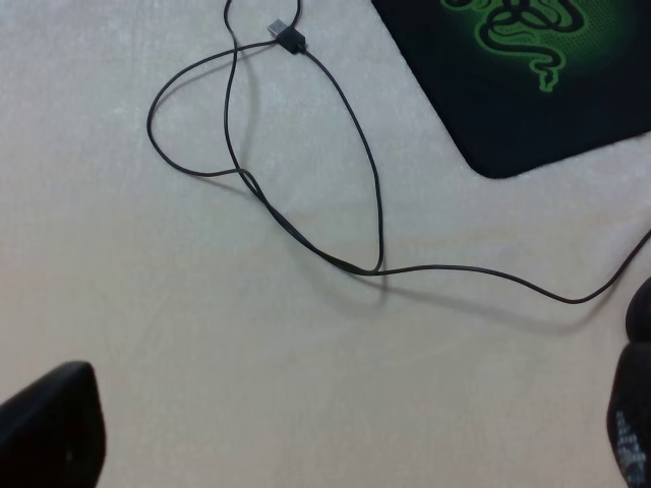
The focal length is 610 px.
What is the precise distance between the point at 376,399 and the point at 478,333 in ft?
0.233

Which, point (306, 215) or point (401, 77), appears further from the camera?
point (401, 77)

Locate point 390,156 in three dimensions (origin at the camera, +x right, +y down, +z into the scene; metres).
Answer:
(0.040, -0.062, 0.419)

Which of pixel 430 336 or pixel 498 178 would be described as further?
pixel 498 178

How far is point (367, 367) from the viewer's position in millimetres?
345

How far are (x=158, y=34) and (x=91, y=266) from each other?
0.202 meters

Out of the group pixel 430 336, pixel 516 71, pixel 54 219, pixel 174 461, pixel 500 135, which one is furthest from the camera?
pixel 516 71

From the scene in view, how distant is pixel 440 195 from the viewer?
0.403m

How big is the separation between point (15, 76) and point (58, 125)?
0.201ft

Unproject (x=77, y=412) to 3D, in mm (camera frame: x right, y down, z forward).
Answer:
(-45, 29, 111)

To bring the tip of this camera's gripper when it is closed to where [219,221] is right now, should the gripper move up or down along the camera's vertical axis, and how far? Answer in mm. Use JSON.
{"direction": "up", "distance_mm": 47}

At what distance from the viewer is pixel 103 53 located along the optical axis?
46.5 centimetres

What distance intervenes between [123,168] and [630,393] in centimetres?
36.3

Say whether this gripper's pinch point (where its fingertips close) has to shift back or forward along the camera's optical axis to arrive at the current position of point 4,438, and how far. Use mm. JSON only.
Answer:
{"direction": "back", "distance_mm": 33}

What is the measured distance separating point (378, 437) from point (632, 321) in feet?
0.526

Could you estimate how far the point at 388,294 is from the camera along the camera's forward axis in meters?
0.368

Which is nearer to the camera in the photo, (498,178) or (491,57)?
(498,178)

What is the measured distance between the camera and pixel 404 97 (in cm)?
44.6

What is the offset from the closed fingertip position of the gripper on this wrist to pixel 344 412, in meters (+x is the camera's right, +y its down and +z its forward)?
(0.004, 0.058, 0.209)

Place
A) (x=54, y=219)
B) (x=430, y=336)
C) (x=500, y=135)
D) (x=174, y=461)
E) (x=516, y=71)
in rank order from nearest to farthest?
(x=174, y=461)
(x=430, y=336)
(x=54, y=219)
(x=500, y=135)
(x=516, y=71)

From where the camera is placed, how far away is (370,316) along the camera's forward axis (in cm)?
36.0

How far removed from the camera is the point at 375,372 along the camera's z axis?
34.4 cm

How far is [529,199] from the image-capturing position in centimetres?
40.2

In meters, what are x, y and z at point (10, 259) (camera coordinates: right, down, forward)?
(-0.194, 0.007, 0.378)

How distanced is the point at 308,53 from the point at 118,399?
0.923 feet

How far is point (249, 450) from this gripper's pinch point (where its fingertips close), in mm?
217

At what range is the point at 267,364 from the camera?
13.60 inches
